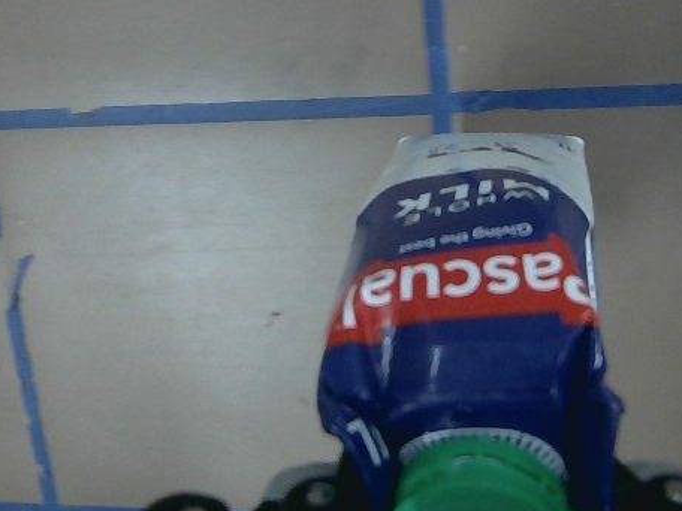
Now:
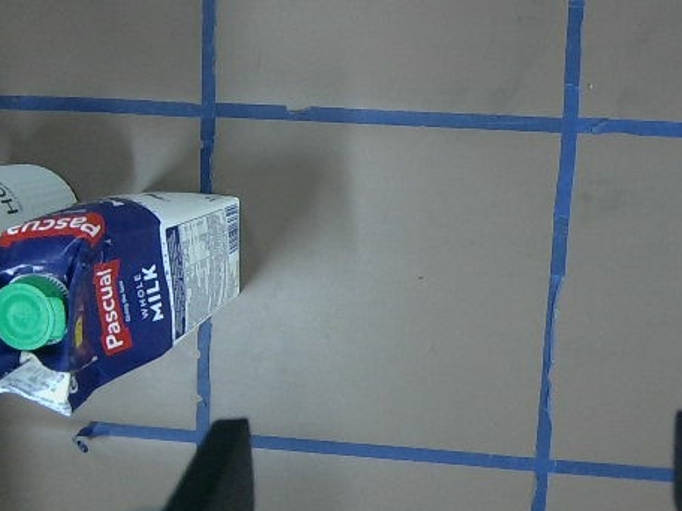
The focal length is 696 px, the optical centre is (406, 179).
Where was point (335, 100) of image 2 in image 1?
[130, 96]
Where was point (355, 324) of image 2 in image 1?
[202, 373]
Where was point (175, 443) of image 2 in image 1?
out of view
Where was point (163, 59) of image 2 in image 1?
out of view
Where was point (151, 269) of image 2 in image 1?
out of view
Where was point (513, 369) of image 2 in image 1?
hidden
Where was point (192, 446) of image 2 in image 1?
out of view
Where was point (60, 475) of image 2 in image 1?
out of view
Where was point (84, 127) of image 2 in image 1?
out of view
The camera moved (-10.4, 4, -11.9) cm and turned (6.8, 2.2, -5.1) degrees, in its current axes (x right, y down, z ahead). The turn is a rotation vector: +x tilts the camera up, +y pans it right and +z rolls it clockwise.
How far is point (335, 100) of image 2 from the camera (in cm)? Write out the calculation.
In image 1: (130, 96)
Lens distortion: small
Corrected for the turn = (130, 96) rotated by (-6.8, -2.2, 5.1) degrees = (106, 153)
Shift in x = 106 - 335 = -229 px
Pixels from centre = 106 - 406 = -300 px
Depth = (focal length · move right - pixels from centre · move ahead) / shift = (696 · (-10.4) - (-300) · (-11.9)) / (-229) = (-7238.4 - 3570) / (-229) = -10808.4 / (-229) = 47.2 cm
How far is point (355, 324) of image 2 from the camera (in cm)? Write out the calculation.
In image 1: (202, 373)
Lens distortion: small
Corrected for the turn = (202, 373) rotated by (-6.8, -2.2, 5.1) degrees = (143, 447)
Shift in x = 143 - 355 = -212 px
Pixels from centre = 143 - 406 = -263 px
Depth = (focal length · move right - pixels from centre · move ahead) / shift = (696 · (-10.4) - (-263) · (-11.9)) / (-212) = (-7238.4 - 3129.7) / (-212) = -10368.1 / (-212) = 48.9 cm
